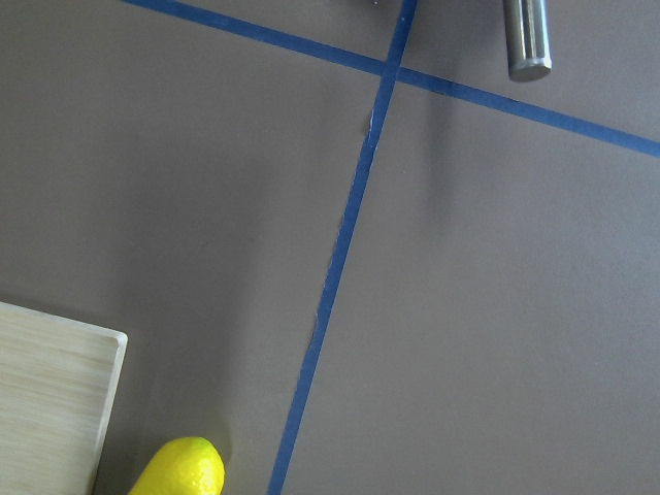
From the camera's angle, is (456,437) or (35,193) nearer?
(35,193)

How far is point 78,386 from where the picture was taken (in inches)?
12.98

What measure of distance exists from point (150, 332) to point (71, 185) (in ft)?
0.38

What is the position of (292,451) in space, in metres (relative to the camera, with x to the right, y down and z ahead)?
(-0.028, 0.150, 0.348)

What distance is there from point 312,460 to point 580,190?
27.6 cm

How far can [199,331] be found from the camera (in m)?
0.34

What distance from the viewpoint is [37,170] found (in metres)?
0.33

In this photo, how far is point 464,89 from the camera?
0.34m

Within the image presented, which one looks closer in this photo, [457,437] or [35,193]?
[35,193]

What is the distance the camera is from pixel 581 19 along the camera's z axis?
0.34 meters

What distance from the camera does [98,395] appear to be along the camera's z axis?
331mm

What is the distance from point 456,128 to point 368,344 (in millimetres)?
167

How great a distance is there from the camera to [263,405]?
34.5cm

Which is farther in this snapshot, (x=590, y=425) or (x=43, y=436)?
(x=590, y=425)

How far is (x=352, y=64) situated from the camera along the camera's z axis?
0.33 meters

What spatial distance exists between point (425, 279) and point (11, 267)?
291 millimetres

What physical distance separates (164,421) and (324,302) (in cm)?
14.3

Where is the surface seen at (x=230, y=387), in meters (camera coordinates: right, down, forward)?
(-0.073, 0.102, 0.343)

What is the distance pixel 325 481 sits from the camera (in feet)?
1.15

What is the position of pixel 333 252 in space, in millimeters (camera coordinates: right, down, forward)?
(2, 4, 341)
